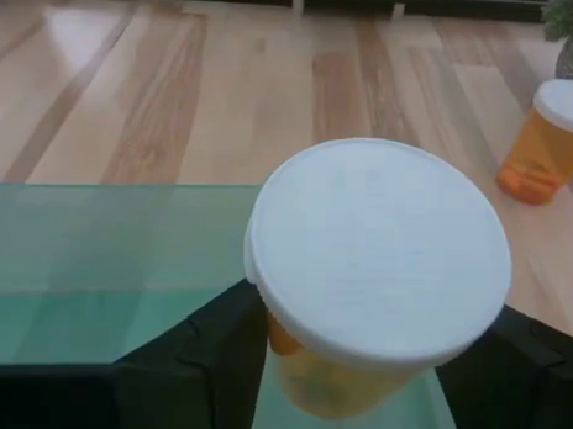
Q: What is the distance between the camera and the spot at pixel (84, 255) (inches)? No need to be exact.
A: It's roughly 9 inches from the lens.
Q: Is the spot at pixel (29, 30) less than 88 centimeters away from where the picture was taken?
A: yes
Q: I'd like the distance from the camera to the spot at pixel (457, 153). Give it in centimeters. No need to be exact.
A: Roughly 28 centimeters from the viewpoint.
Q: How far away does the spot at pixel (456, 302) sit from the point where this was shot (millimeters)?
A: The camera is 68 millimeters from the spot at pixel (456, 302).
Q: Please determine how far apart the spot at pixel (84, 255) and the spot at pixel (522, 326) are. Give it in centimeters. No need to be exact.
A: My estimate is 21 centimeters.
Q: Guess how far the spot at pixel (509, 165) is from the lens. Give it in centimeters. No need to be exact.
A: Somewhere near 25 centimeters.
